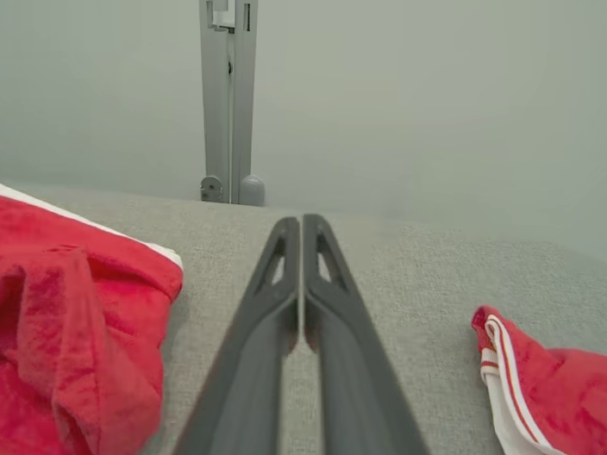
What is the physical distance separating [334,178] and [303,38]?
0.735 feet

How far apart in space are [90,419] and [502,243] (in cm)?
37.2

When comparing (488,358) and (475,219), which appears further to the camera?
(475,219)

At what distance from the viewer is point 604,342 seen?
312 millimetres

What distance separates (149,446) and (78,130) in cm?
59.0

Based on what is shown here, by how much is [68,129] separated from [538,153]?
2.383 ft

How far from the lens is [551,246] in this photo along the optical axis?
0.435 meters

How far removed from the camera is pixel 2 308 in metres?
0.194

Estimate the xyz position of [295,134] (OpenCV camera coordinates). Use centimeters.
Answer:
(-1.3, -14.4, 65.0)

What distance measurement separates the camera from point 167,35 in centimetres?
56.6

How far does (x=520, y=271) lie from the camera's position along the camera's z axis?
1.215 ft

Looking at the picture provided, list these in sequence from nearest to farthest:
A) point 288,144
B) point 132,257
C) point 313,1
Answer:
point 132,257 < point 313,1 < point 288,144

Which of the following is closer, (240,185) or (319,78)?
(319,78)

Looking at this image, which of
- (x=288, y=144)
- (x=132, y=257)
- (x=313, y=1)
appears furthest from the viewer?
(x=288, y=144)

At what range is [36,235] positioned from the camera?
0.237 metres

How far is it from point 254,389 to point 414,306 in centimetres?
26.0

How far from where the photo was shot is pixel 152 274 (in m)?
0.242

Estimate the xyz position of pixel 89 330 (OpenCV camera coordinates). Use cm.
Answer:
(-8.8, 4.2, 17.4)

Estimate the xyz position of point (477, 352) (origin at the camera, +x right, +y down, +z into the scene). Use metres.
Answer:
(0.111, 0.080, 0.283)

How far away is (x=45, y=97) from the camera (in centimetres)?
62.3

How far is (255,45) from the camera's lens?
1.892 feet

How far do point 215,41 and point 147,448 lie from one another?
51.9 cm

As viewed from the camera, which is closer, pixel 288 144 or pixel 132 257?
pixel 132 257
